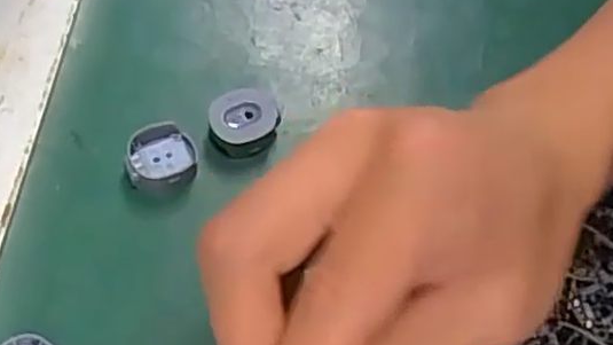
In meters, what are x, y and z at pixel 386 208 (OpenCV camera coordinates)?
(0.018, 0.008, 0.179)

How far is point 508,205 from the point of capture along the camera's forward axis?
7.56 inches

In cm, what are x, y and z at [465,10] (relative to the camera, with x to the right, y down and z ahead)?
(7.6, -7.7, 36.9)

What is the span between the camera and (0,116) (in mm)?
313

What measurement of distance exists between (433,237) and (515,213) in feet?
0.089

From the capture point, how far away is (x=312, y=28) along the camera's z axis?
0.356 m

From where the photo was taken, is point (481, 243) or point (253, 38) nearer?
point (481, 243)

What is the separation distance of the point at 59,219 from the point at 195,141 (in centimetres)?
6.3

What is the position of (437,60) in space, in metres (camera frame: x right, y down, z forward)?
(0.059, -0.052, 0.353)

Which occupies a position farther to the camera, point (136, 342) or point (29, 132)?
point (29, 132)

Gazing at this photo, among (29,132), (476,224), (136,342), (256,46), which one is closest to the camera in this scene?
(476,224)

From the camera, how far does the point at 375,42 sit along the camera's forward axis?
35.2 centimetres

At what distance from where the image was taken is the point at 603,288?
0.918 ft

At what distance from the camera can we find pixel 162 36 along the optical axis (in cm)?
34.6

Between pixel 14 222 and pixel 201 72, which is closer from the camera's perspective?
pixel 14 222

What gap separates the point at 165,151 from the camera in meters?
0.307

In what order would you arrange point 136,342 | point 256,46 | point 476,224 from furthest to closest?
point 256,46
point 136,342
point 476,224

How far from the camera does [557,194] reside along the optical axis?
0.212m

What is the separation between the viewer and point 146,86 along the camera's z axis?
0.333m

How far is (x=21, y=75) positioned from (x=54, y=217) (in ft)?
0.234

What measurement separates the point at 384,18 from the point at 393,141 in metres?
0.188

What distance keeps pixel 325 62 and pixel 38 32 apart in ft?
0.431

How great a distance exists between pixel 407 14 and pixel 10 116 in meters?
0.186
